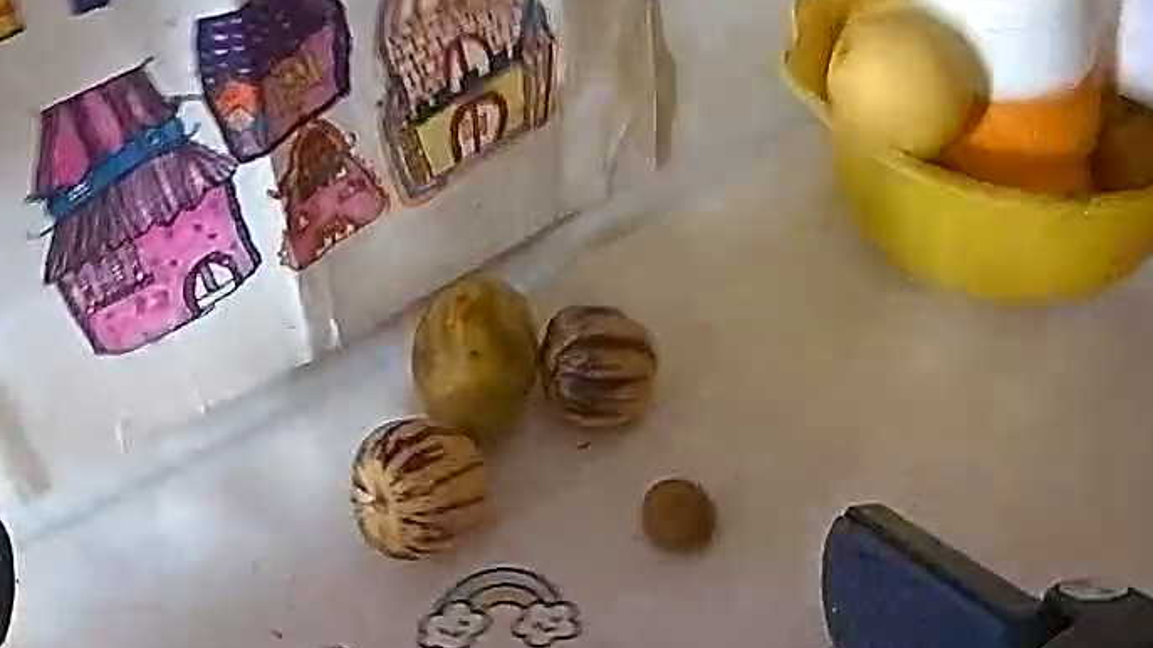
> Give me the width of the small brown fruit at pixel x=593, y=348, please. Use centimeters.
~4.6 centimeters
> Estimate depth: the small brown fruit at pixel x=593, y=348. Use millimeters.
~482 millimeters
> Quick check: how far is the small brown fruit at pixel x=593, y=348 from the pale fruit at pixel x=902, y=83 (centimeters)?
~15.6 centimeters
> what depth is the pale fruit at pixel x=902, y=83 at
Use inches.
~17.4 inches
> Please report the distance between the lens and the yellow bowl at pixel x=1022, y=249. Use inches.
~18.3 inches
